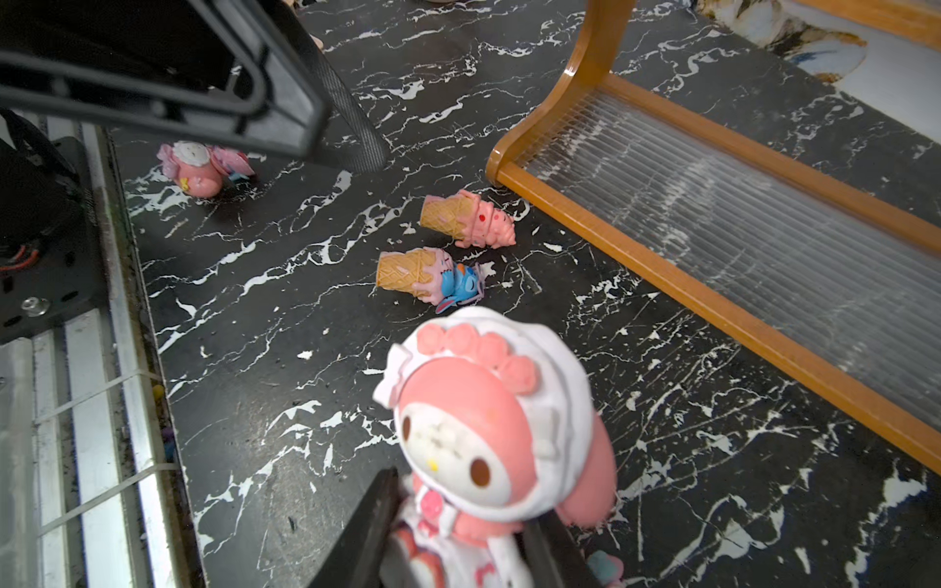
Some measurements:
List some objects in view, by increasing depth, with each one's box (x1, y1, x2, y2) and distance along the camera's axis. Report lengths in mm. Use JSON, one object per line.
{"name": "pink toy figurine", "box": [373, 307, 616, 588], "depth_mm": 65}
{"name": "ice cream cone toy", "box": [376, 247, 484, 314], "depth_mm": 218}
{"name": "ice cream cone toy", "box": [420, 189, 516, 248], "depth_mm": 243}
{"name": "wooden rack", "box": [487, 0, 941, 473], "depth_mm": 298}

